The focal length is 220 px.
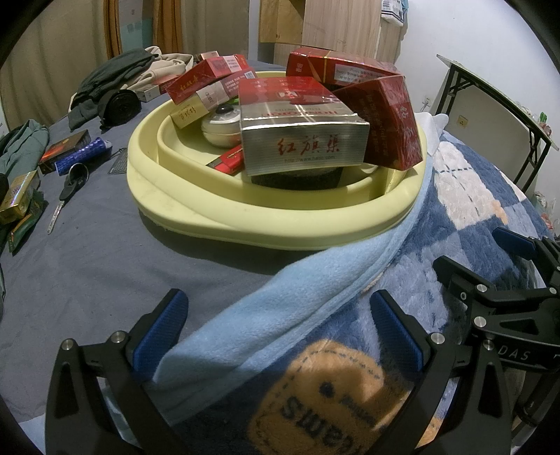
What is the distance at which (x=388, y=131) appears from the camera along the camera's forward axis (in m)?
0.103

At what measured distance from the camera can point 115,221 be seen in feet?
0.446

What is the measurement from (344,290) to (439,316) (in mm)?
78

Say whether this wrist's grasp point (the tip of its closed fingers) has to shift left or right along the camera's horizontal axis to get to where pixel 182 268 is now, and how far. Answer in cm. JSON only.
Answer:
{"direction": "left", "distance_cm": 5.7}

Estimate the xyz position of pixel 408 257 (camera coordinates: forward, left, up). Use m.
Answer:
(0.134, -0.092, -0.017)

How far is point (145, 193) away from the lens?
0.109m

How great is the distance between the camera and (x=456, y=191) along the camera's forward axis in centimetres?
16.6

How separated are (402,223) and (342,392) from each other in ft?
0.355

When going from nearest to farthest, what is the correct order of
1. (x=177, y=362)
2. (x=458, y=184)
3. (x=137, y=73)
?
(x=177, y=362), (x=458, y=184), (x=137, y=73)

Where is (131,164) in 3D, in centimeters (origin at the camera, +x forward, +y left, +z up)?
(12.2, 10.4, 4.9)

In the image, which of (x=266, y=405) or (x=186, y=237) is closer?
(x=266, y=405)

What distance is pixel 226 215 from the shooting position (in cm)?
9.9

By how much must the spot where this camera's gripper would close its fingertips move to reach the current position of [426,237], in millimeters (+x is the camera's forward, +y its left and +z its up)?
(12, -117, 31)

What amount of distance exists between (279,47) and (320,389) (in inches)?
88.77

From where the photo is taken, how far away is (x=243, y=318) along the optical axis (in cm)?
9.1

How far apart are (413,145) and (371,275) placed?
3.27 inches

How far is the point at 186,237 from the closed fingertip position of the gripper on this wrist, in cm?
6.8

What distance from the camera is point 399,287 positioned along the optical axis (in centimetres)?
12.3

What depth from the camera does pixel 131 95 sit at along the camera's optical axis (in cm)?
23.4

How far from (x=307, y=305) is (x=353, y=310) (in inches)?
1.47

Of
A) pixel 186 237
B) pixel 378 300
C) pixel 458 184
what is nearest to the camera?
pixel 378 300

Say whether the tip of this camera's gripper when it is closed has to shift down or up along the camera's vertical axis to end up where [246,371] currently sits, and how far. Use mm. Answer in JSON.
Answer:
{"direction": "down", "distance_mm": 29}

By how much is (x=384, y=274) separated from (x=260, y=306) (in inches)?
3.34

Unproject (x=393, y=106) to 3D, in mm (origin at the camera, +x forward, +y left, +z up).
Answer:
(94, -64, 71)

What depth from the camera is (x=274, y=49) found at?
4.852 ft

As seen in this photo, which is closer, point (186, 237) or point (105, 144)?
point (186, 237)

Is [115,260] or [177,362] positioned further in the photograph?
[115,260]
